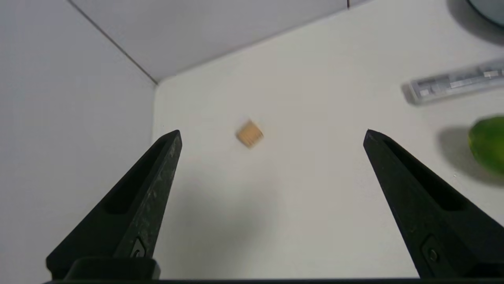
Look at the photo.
Locate the small tan block with one point.
Answer: (250, 134)
